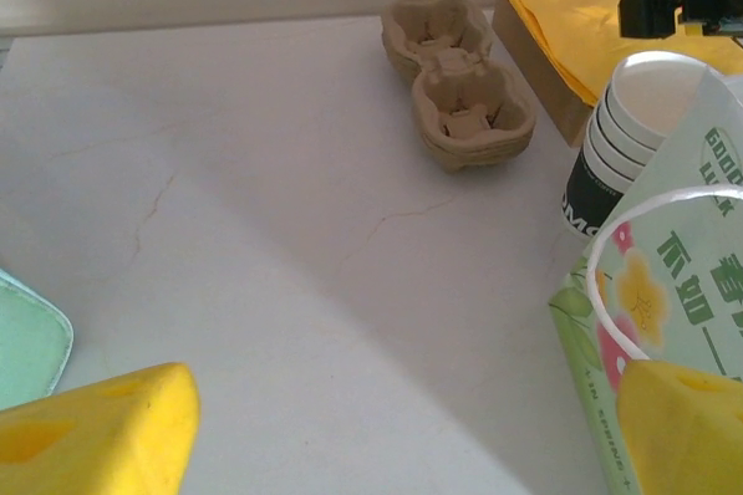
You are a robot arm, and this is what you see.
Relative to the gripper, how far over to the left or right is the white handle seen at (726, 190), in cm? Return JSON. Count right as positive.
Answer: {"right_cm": 10.5}
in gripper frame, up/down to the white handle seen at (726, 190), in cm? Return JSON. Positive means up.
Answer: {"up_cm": 0.7}
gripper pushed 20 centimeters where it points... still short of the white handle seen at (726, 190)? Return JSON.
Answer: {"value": false}
